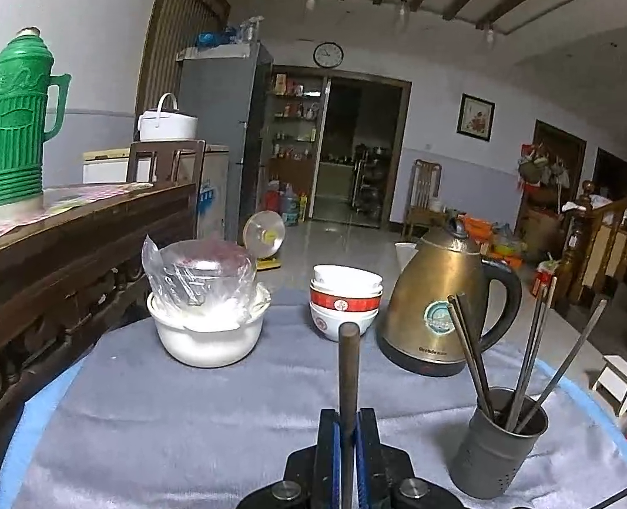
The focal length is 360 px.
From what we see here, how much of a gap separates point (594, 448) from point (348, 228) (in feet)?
14.05

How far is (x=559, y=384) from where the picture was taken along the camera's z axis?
0.50 m

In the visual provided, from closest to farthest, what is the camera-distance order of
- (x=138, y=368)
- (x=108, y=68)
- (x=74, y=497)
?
1. (x=74, y=497)
2. (x=138, y=368)
3. (x=108, y=68)

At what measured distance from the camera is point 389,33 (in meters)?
4.02

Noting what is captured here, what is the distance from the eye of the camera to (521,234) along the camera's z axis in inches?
178.49

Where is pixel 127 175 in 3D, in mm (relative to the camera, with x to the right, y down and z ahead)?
(-871, -408, 1521)

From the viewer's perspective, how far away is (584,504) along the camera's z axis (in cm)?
25.2

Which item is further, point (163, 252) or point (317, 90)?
point (317, 90)

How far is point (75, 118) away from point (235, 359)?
1.81m

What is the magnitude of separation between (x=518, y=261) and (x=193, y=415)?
14.465 ft

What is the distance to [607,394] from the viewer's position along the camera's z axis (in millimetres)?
1435

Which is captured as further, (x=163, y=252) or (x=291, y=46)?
(x=291, y=46)

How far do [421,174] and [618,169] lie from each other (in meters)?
3.47

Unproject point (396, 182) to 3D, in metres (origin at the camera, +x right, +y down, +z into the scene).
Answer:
(1.076, -0.979, 4.632)

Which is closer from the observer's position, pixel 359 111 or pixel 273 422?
pixel 273 422

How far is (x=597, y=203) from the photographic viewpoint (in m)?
2.48

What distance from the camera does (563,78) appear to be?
3.87 meters

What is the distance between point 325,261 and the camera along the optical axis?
3122mm

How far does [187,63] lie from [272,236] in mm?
1675

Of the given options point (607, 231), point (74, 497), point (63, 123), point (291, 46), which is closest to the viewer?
point (74, 497)

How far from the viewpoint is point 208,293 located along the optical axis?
44.0 cm

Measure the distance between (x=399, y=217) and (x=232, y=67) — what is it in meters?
2.97

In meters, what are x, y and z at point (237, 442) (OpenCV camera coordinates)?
(-0.086, 0.201, 0.348)
